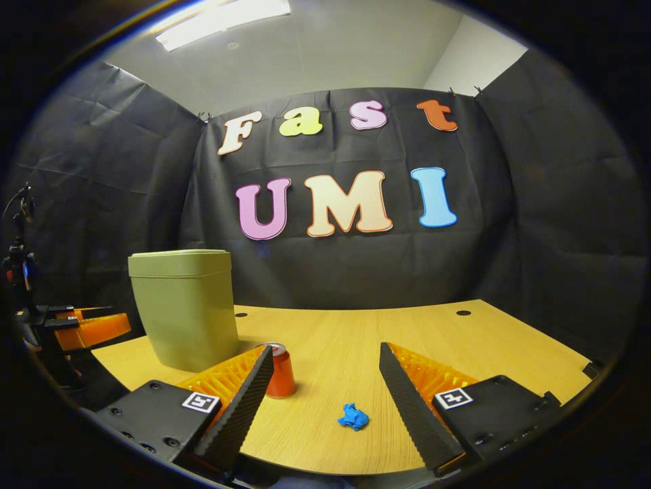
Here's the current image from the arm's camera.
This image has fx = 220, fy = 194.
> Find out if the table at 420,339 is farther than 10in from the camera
yes
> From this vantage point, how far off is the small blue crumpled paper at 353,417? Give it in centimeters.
roughly 21.1cm
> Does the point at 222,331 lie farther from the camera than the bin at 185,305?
yes
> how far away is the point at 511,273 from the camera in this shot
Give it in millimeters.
roughly 737mm
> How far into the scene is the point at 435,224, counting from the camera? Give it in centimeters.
roughly 83.2cm
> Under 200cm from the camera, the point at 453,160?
yes
